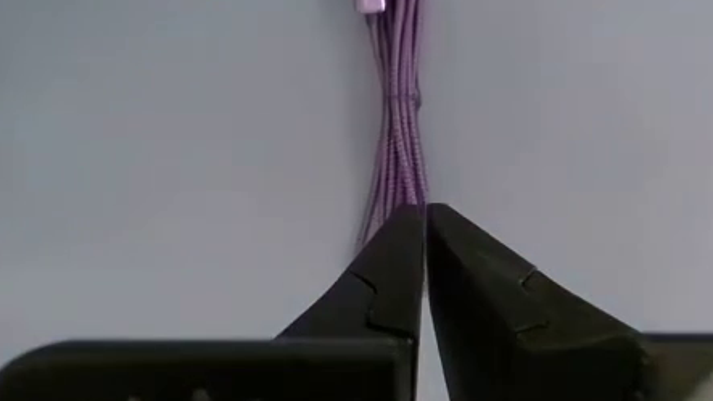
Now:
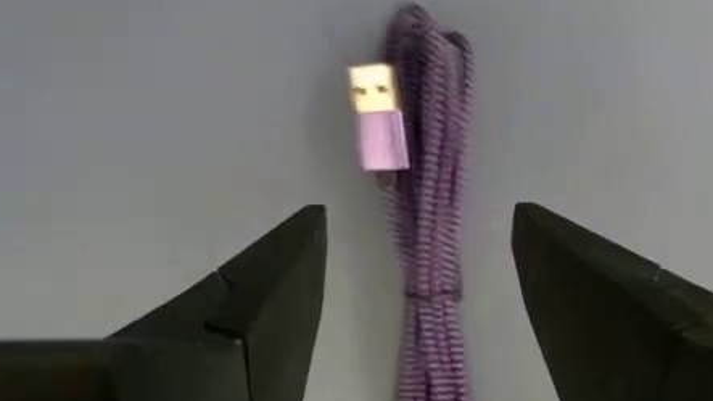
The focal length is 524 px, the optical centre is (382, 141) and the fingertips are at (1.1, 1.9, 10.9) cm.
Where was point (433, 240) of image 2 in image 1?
[401, 63]
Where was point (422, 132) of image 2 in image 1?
out of view
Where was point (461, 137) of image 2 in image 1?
out of view
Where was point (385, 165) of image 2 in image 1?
[370, 9]
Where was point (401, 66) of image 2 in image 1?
out of view
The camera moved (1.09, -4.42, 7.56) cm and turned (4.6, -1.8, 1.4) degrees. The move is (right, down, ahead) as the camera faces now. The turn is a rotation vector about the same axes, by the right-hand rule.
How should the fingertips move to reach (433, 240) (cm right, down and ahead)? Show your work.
Match in image 1: (401, 63)
Lens distortion: small
Without the rotation = (401, 63) rotated by (-4.6, 1.8, -1.4) degrees = (416, 105)
Shift in y = 105 - 240 = -135 px
Pixels from centre = 105 - 141 = -36 px
Depth = (focal length * move down - pixels from centre * move ahead) / shift = (524 * (-4.42) - (-36) * 7.56) / (-135) = (-2316.08 - (-272.16)) / (-135) = -2043.92 / (-135) = 15.1 cm
Right of the camera = (x - centre x) * depth / focal length = (433 - 382) * 15.1 / 524 = 1.5 cm
Down from the camera = (y - centre y) * depth / focal length = (240 - 141) * 15.1 / 524 = 2.9 cm
From the fingertips = (right, down, depth) - fingertips = (1.5, 2.9, 15.1) - (1.1, 1.9, 10.9) = (0.4, 1.0, 4.2) cm
If I closed now, would that point be between the fingertips? no
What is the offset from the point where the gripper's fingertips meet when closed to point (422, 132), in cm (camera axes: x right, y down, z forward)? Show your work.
Match in image 1: out of view, so can't triangulate
Estimated depth ≈ 13.8 cm
Right of the camera = (x - centre x) * depth / focal length = (422 - 382) * 13.8 / 524 = 1.1 cm
Down from the camera = (y - centre y) * depth / focal length = (132 - 141) * 13.8 / 524 = -0.2 cm
From the fingertips = (right, down, depth) - fingertips = (1.1, -0.2, 13.8) - (1.1, 1.9, 10.9) = (0.0, -2.1, 2.9) cm
If I closed now, would that point be between the fingertips? no
